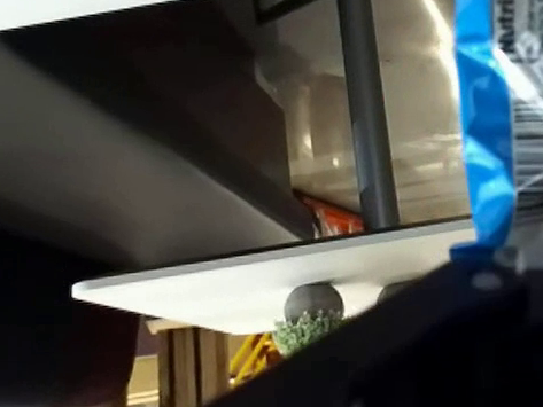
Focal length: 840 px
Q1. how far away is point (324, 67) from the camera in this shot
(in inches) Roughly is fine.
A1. 89 inches

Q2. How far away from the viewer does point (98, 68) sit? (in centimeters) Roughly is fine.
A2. 127 centimeters

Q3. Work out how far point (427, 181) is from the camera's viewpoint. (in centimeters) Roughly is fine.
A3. 318 centimeters

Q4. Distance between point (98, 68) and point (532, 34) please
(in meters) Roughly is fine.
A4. 1.17 meters

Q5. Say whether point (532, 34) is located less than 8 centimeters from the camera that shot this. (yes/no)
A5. no

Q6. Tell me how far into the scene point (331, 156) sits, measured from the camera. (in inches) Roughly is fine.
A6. 113 inches

